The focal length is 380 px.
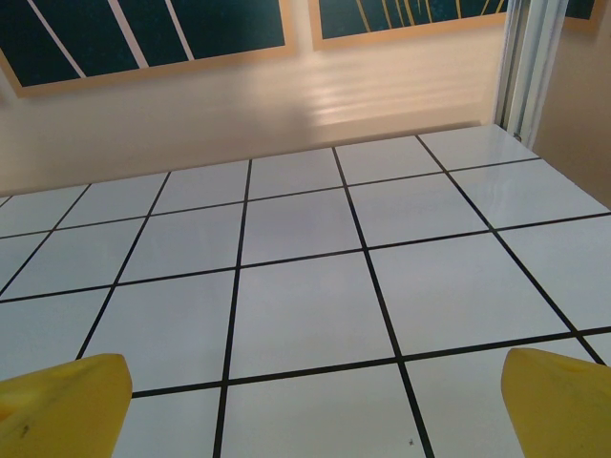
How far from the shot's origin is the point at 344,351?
8.69 inches

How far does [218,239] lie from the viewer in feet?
1.080

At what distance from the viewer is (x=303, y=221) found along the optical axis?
33.4 centimetres

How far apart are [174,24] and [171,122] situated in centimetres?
10.8

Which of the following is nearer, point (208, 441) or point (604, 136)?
point (208, 441)

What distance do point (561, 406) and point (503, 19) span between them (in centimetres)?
48.0

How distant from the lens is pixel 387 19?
416mm

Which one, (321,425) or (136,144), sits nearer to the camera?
(321,425)

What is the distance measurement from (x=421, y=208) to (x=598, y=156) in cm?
19.6

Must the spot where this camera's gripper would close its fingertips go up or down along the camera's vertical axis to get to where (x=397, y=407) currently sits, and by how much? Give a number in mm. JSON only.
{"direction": "down", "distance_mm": 54}

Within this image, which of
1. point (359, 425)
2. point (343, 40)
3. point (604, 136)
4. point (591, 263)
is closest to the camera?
point (359, 425)

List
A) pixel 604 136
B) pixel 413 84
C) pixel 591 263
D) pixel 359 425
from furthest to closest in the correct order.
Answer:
pixel 413 84
pixel 604 136
pixel 591 263
pixel 359 425

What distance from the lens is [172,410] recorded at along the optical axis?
0.669 feet

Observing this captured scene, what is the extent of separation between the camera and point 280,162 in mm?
436

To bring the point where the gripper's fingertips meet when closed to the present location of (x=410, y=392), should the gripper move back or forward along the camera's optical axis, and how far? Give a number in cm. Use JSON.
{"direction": "forward", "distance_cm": 10.2}

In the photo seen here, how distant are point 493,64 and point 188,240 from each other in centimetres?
40.7

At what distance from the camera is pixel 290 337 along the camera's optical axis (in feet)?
0.768

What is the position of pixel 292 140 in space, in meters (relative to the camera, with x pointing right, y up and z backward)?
(-0.016, 0.117, -0.480)

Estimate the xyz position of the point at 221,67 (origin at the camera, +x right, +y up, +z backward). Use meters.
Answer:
(-0.097, 0.190, -0.430)

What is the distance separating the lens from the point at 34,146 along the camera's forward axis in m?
0.464

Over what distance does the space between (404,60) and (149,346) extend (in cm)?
40.3

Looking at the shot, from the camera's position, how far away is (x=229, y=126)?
466 millimetres

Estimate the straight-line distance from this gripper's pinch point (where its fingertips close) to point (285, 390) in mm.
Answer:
124

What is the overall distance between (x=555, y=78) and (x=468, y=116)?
9.8 centimetres

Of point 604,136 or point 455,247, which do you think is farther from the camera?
point 604,136

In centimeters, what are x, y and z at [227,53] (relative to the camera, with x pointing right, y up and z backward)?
(-8.8, 20.3, -42.4)

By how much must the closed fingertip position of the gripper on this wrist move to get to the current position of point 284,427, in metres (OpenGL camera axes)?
(-0.012, -0.064, -0.096)
